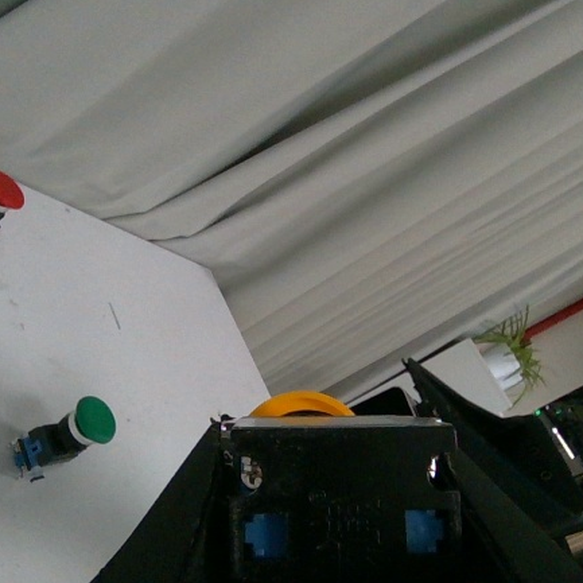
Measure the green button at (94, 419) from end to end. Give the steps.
True span ≈ 3.7 cm
Endpoints: (83, 398), (106, 442)
Span in pixels = √((106 − 83)² + (442 − 398)²) = 50 px
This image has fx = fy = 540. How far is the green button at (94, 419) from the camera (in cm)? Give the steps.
Distance = focal length × true span ÷ span in pixels = 540 × 3.7 ÷ 50 = 40.0 cm
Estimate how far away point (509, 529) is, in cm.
7.2
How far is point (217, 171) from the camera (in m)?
0.75
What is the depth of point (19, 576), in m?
0.36
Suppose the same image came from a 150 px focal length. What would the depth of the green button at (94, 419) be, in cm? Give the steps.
Distance = focal length × true span ÷ span in pixels = 150 × 3.7 ÷ 50 = 11.1 cm
